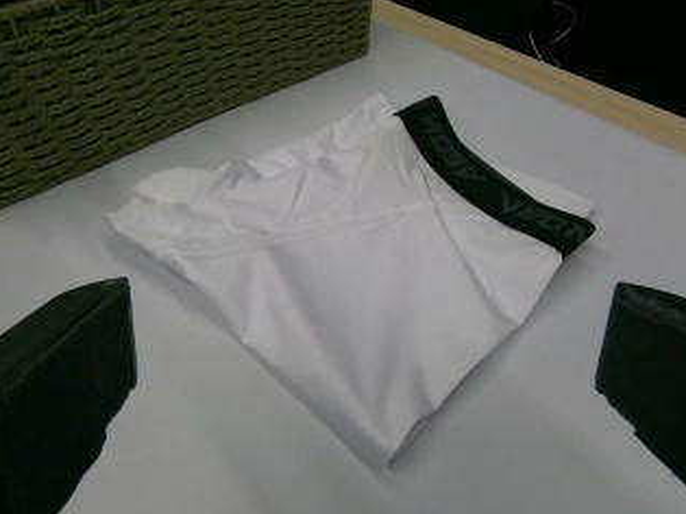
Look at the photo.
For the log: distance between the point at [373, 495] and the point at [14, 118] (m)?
around 0.311 meters
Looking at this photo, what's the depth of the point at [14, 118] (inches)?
around 11.6 inches
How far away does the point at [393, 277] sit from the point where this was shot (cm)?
around 27.7 centimeters
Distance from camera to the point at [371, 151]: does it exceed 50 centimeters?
no
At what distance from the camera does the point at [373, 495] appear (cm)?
around 20.3 centimeters
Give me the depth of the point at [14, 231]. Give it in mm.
around 306 millimeters
